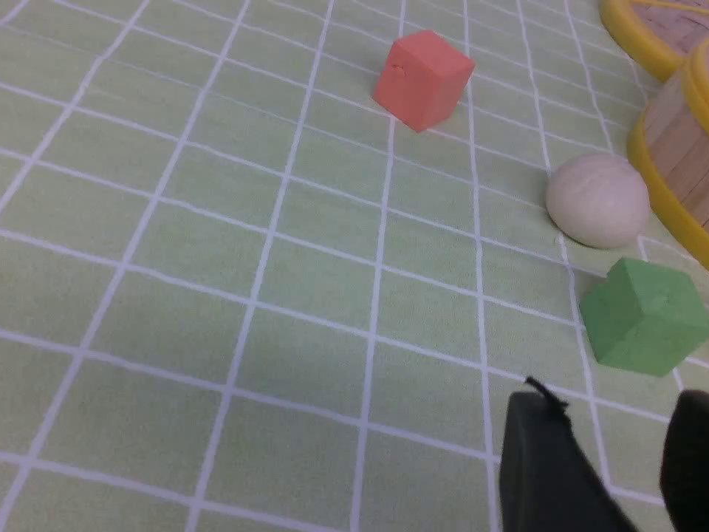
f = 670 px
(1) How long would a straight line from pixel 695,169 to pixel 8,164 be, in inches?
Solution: ~13.8 inches
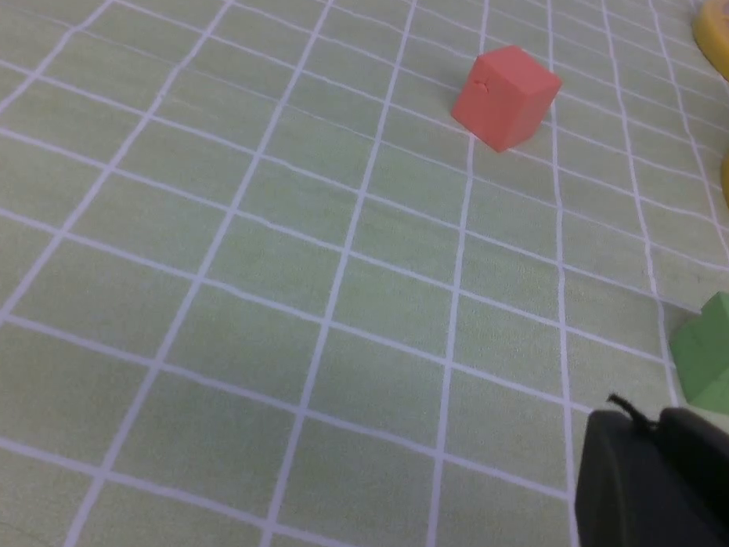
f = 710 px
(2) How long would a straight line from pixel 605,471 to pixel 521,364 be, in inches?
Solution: ~7.3 inches
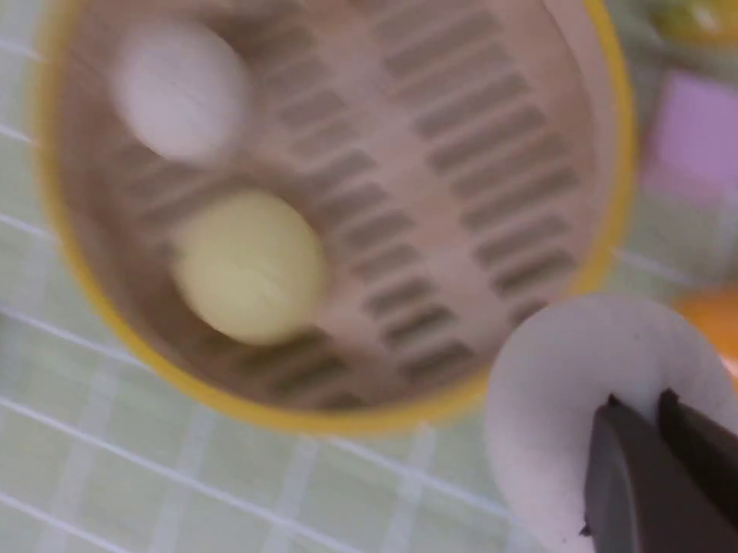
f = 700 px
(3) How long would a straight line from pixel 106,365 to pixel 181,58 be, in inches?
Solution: ~5.7 inches
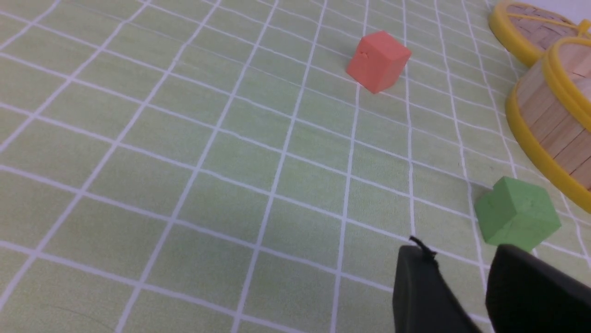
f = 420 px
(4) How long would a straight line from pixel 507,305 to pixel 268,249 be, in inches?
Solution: ~6.1 inches
